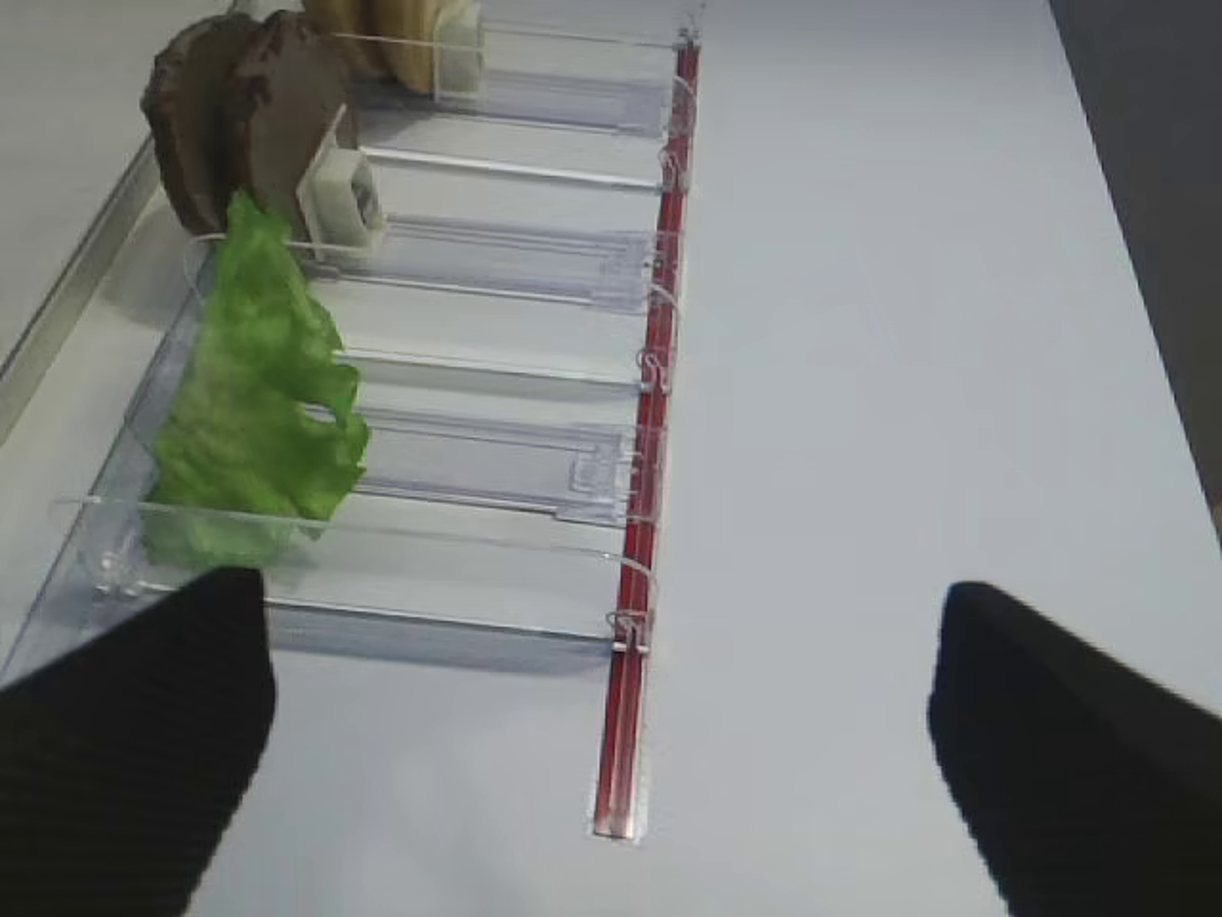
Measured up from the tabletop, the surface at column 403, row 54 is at 38 millimeters.
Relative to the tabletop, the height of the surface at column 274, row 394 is 63 millimeters.
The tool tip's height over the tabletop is 169 millimeters.
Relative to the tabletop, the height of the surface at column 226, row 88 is 86 millimeters.
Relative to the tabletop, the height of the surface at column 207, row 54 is 88 millimeters.
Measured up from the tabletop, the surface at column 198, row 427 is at 46 millimeters.
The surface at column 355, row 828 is 0 millimeters above the tabletop.
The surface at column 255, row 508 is 30 millimeters above the tabletop.
